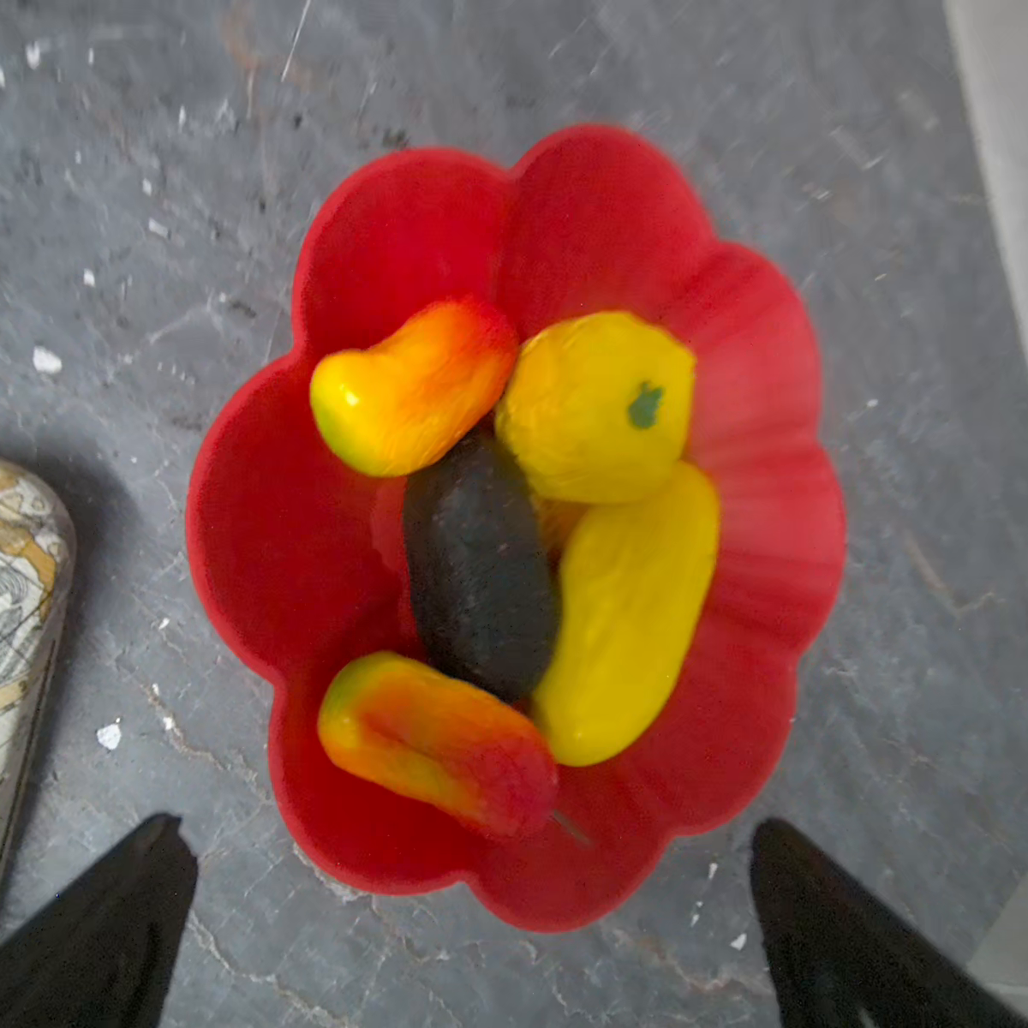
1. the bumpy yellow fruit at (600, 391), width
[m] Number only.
0.061
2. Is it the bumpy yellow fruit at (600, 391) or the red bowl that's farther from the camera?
red bowl
